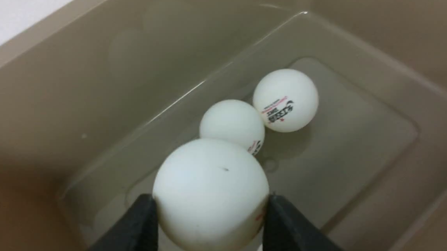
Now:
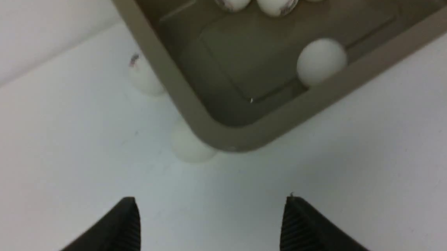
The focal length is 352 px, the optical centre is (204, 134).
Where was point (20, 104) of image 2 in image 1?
out of view
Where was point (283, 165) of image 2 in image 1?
out of view
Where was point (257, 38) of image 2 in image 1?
hidden
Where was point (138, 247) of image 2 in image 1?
on the gripper
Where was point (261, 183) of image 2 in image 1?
out of view
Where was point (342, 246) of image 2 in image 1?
on the gripper
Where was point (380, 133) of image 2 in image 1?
out of view
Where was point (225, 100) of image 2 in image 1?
out of view
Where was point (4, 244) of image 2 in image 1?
out of view
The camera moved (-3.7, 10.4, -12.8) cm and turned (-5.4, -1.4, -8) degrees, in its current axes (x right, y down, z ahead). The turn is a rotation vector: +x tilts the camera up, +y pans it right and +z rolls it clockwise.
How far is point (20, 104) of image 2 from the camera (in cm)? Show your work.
Match in image 1: out of view, so can't triangulate
Estimated depth ≈ 36.2 cm
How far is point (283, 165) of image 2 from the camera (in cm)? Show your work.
Match in image 1: out of view, so can't triangulate
Estimated depth ≈ 30.6 cm
